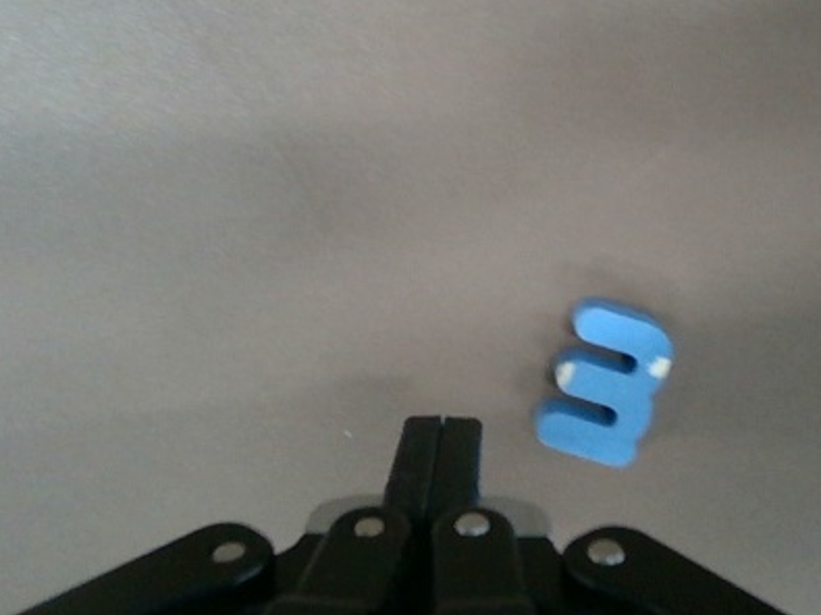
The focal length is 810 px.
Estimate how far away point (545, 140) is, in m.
0.182
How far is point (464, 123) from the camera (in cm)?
18.1
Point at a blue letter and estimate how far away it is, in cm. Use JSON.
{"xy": [605, 385], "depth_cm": 18.6}
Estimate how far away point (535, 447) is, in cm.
19.6
